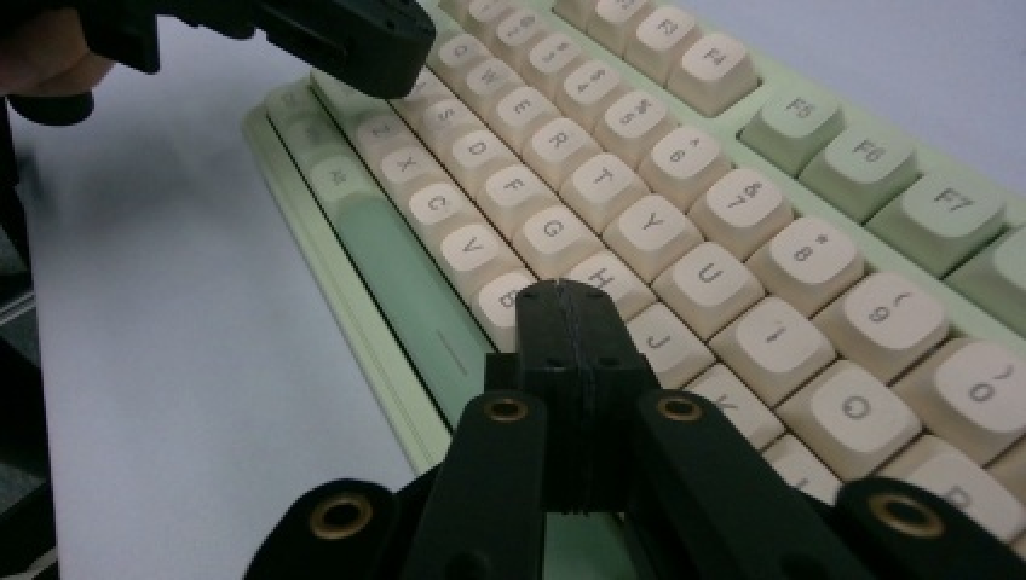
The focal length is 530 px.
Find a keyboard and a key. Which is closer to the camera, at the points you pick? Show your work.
Keyboard: at (608, 151), depth ≈ 14.5 cm
Key: at (850, 416), depth ≈ 9.7 cm
Comparison: 9.7 < 14.5
Closer: key
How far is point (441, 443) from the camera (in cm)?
11.5
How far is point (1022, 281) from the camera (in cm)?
9.8
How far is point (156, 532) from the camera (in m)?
0.139
